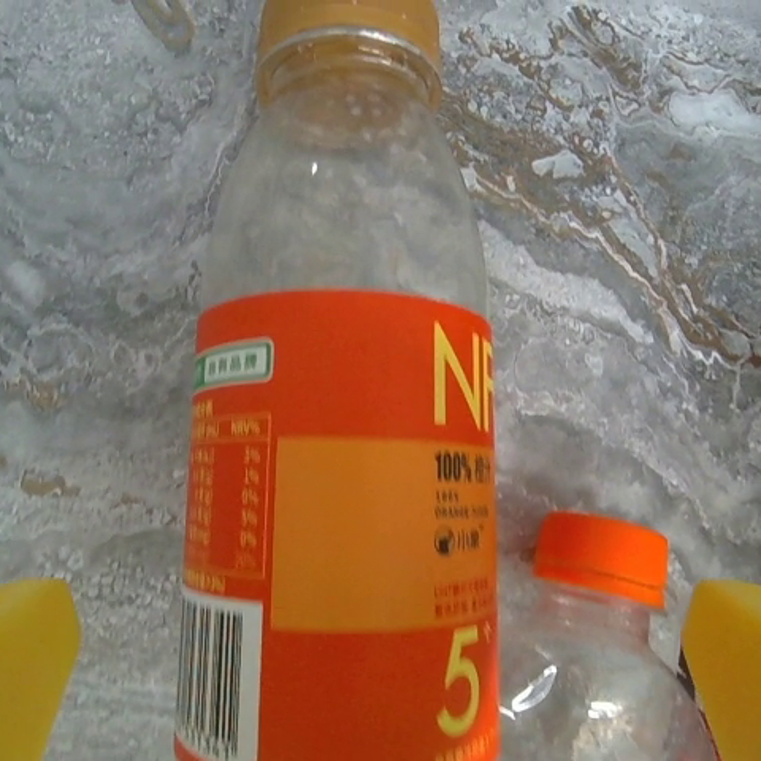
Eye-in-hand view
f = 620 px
Query: If the true camera distance of the smaller orange-capped bottle at <598, 573> were mistakenly recorded as the distance of the orange-labelled bottle at <346, 525>, would the recorded value for the orange-labelled bottle at <346, 525> be too high or too low? Format: JSON
Result: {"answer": "too high"}
Query: If a text caption were centered exactly between the orange-labelled bottle at <346, 525> and the smaller orange-capped bottle at <598, 573>, on which side of the caption would the orange-labelled bottle at <346, 525> be: right or left? Format: JSON
Result: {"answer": "left"}
Query: To set a cup at the far right of the pair in the image, next to which object should it go, the smaller orange-capped bottle at <598, 573> or the orange-labelled bottle at <346, 525>? Format: JSON
Result: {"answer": "the smaller orange-capped bottle"}
Query: Sorting items by how far they are from the camera, closest first, does the orange-labelled bottle at <346, 525> come after the smaller orange-capped bottle at <598, 573>? Format: JSON
Result: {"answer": "no"}
